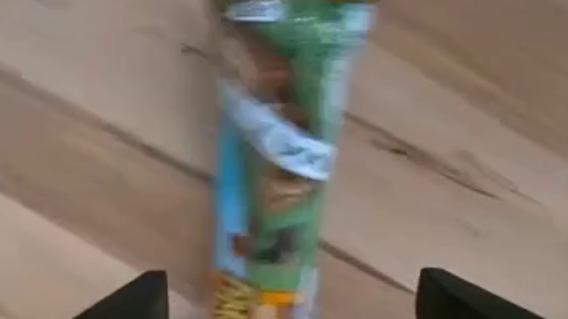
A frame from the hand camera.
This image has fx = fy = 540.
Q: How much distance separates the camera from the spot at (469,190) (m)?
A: roughly 0.154m
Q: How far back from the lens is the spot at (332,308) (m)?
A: roughly 0.171m
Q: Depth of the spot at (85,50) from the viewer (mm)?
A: roughly 155mm
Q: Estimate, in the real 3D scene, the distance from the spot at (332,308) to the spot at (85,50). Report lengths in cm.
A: roughly 10.9cm
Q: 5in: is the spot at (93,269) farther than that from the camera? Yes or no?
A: yes
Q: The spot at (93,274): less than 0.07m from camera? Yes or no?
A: no
